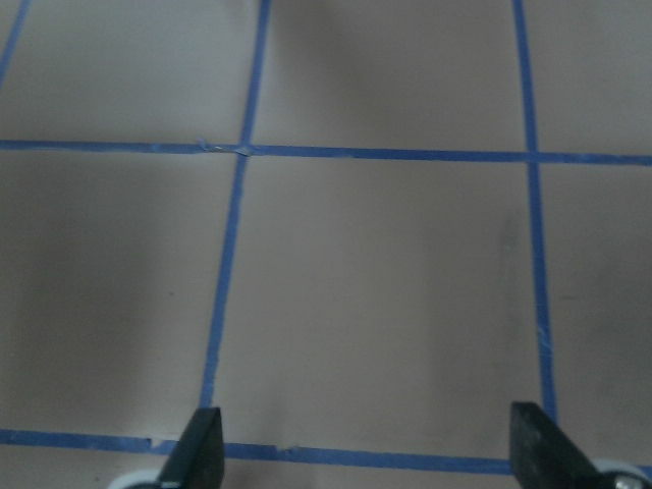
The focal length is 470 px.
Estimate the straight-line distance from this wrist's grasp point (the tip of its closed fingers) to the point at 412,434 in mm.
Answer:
197

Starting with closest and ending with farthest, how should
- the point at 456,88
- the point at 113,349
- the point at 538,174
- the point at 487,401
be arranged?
the point at 487,401 → the point at 113,349 → the point at 538,174 → the point at 456,88

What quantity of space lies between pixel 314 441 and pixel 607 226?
28.1cm

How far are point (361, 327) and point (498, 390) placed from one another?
0.108 m

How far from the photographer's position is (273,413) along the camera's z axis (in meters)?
0.343

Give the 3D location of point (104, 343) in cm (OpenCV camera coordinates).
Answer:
(-17.2, 7.6, 36.4)

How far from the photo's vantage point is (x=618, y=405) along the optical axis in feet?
1.099

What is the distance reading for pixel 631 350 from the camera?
346mm

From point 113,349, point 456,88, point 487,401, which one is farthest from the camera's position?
point 456,88

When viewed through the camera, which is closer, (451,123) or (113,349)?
(113,349)

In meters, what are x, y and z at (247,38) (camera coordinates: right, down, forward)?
(-0.077, -0.195, 0.448)

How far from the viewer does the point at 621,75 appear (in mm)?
419

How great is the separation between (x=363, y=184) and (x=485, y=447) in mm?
218

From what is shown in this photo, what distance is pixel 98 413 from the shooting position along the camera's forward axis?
0.348 meters

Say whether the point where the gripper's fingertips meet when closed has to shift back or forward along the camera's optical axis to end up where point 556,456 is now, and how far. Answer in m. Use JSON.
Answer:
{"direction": "back", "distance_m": 0.045}

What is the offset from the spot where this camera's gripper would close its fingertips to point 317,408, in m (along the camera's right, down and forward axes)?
(-0.020, 0.061, 0.183)

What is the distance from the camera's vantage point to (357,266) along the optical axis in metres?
0.374

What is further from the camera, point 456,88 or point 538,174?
point 456,88

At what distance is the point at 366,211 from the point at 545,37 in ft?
0.786

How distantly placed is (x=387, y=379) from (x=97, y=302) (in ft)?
0.768

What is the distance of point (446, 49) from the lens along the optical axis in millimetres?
435

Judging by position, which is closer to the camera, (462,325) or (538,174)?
(462,325)

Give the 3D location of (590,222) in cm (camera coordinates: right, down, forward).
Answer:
(20.9, -1.8, 37.7)

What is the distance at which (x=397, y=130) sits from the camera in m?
0.410

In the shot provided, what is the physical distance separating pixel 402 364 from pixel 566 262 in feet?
0.496

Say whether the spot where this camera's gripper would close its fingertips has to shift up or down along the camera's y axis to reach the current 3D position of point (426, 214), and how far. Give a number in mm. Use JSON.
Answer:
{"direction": "up", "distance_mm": 82}

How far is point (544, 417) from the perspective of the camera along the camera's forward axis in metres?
0.133
